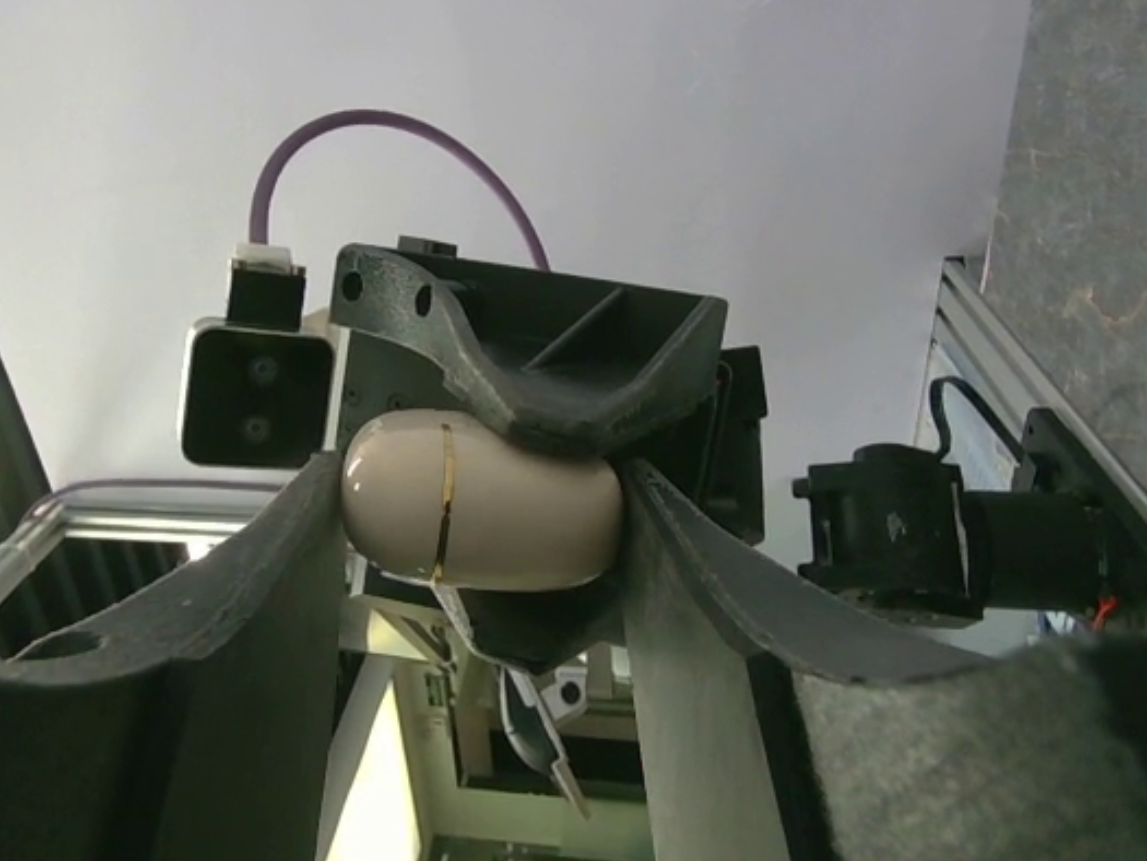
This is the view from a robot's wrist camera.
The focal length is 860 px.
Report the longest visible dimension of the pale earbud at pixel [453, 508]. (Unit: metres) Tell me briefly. About 0.04 meters.
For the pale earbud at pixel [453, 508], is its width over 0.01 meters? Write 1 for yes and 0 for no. 1
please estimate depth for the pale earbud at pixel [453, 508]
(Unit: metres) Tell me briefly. Roughly 0.12 meters.
